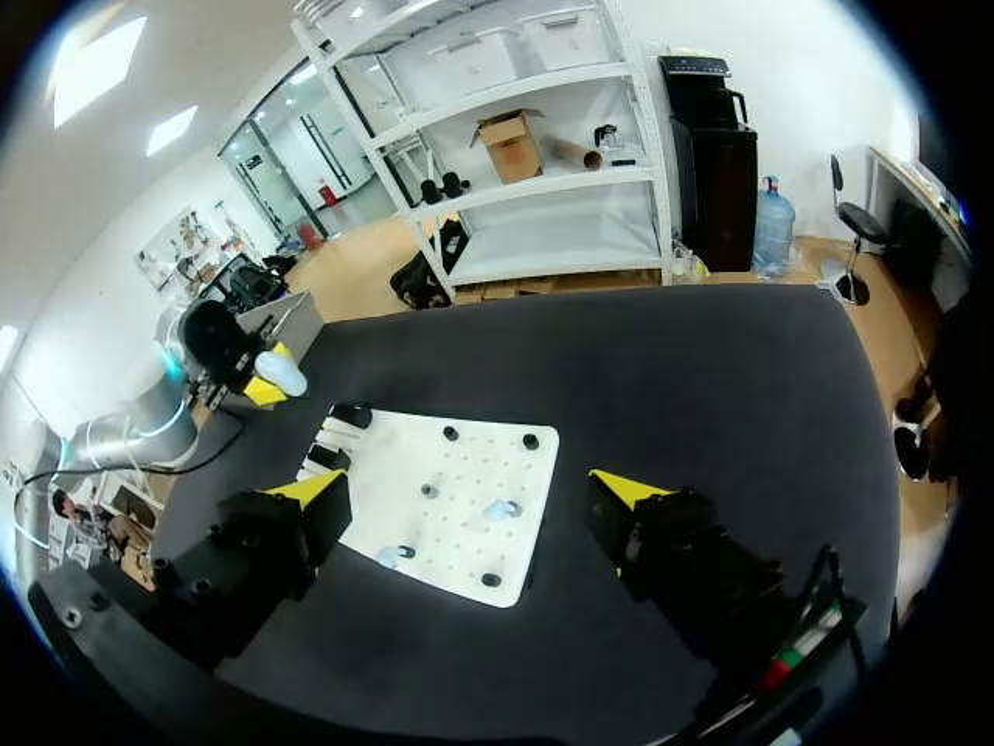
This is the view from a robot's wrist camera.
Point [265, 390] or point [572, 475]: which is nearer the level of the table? Point [572, 475]
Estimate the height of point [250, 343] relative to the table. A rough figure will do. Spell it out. Six inches
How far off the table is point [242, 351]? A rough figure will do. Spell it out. Six inches
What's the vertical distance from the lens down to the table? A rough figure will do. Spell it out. Ten inches
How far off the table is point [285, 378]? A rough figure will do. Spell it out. Five inches
